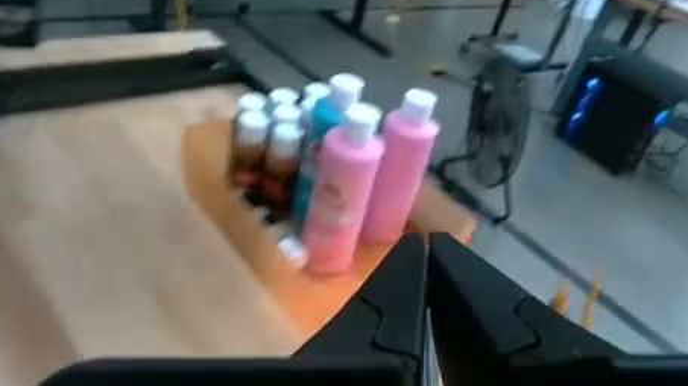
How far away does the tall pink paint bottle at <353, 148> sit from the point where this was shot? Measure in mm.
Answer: I'd say 390 mm.
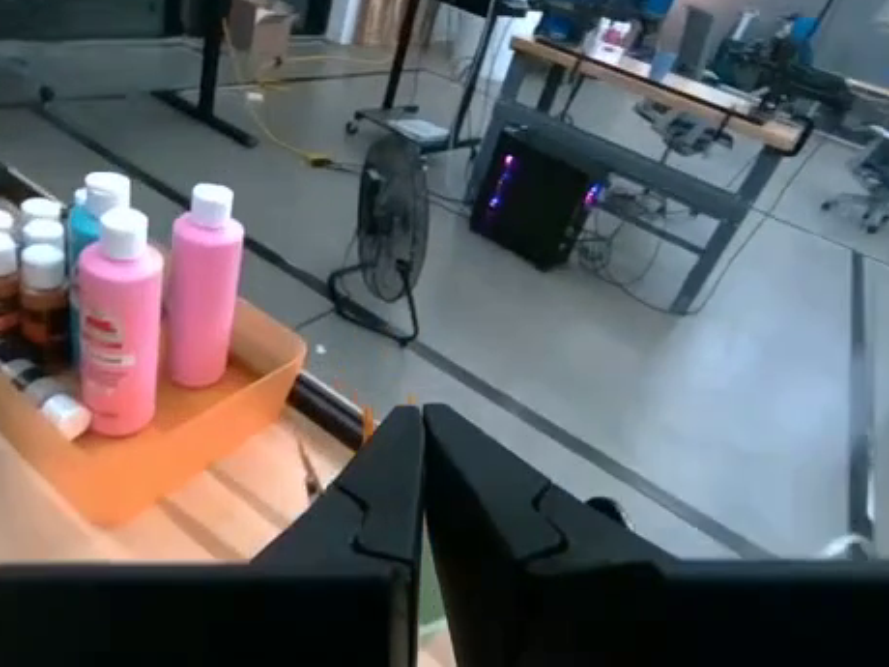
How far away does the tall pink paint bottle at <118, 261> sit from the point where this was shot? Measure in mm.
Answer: I'd say 375 mm.
